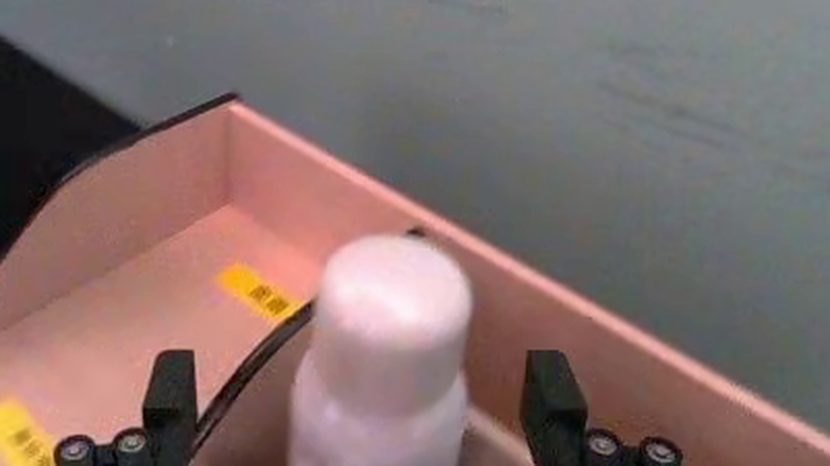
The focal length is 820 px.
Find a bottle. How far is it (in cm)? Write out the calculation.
Position in the image: (379, 394)
Endpoints: (293, 386), (467, 395)
Apparent span = sqrt((467 - 293)^2 + (395 - 386)^2) = 174 px
Real span: about 4.2 cm
Depth = focal length * real span / apparent span = 820 * 4.2 / 174 = 19.8 cm
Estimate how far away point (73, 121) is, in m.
0.589
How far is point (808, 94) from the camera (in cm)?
27.9
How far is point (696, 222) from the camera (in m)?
0.325
